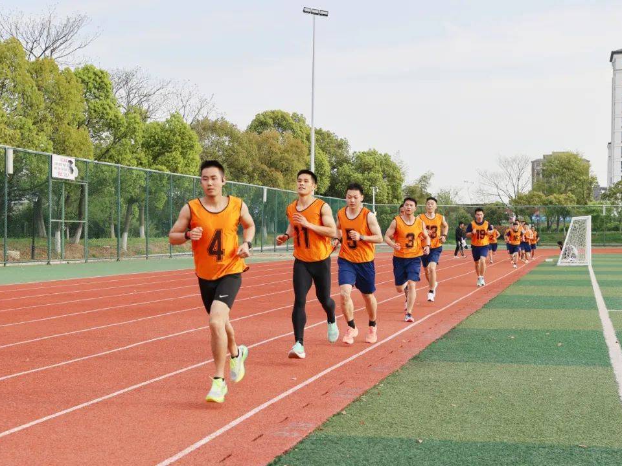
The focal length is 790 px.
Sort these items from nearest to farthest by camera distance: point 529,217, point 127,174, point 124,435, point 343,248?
point 124,435 → point 343,248 → point 127,174 → point 529,217

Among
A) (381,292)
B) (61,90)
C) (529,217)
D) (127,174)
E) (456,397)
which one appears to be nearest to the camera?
(456,397)

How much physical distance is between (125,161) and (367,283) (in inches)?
1280

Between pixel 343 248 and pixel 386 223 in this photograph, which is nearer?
pixel 343 248

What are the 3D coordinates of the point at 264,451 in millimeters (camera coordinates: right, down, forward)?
(-274, 1275, 4626)

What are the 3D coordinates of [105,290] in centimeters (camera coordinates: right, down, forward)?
(-426, 119, 1642)

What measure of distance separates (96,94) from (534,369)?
3486 cm

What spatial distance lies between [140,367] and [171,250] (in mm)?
23596

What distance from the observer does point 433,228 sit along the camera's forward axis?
15.0 m

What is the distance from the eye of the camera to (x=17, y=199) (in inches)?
904

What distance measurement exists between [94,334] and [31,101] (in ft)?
79.1

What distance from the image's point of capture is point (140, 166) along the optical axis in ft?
134

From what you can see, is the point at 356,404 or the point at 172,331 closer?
the point at 356,404

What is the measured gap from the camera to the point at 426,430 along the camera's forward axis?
16.8 feet

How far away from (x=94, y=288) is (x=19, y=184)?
26.2 feet

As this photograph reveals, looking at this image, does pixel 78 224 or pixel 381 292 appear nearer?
pixel 381 292

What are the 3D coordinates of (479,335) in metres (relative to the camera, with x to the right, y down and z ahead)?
(2.09, 1.28, 9.85)

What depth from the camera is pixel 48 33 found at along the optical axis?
1670 inches

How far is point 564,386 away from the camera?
6.60 metres

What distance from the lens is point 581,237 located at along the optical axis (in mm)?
33878

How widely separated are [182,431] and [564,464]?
2.35 m

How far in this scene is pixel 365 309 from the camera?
13084 mm

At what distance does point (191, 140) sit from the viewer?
1714 inches
